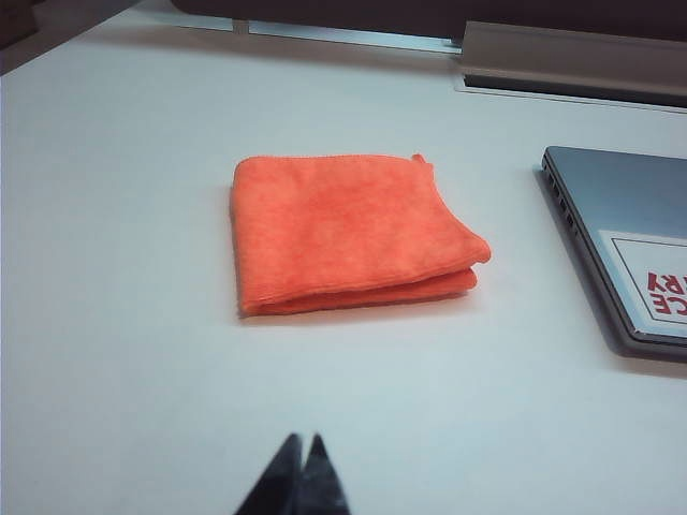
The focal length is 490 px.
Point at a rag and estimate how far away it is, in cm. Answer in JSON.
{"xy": [349, 230], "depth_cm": 31.6}
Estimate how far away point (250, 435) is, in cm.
22.2
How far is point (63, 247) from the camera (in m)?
0.316
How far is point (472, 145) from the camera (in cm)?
47.8
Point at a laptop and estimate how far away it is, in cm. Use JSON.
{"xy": [628, 230], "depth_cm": 33.8}
